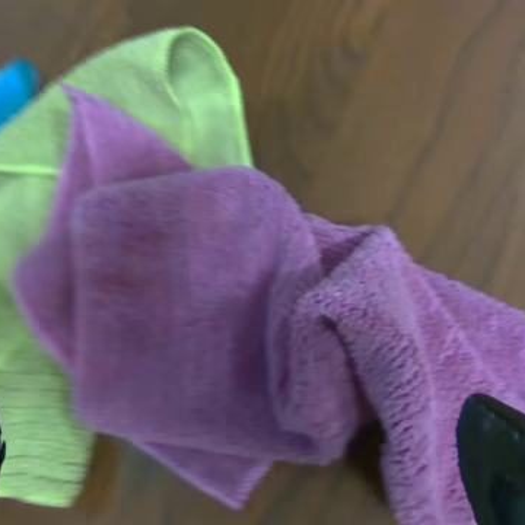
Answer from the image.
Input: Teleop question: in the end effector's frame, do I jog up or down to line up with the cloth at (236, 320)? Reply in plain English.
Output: Move the gripper down.
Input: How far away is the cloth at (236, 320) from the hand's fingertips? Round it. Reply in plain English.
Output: approx 10 cm
